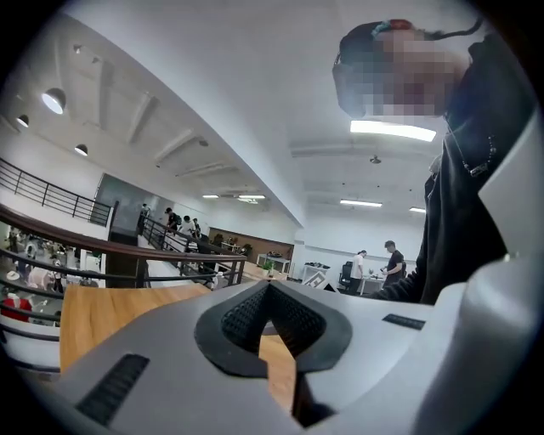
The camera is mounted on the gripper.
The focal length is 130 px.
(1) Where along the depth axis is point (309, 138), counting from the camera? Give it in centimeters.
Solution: 245.2 cm
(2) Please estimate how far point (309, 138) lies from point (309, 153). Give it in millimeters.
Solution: 349 mm
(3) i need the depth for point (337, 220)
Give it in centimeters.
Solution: 457.4 cm
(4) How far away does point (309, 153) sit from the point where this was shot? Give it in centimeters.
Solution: 269.2 cm
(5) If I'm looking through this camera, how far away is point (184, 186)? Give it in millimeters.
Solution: 5582 mm
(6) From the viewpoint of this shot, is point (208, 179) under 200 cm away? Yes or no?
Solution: no
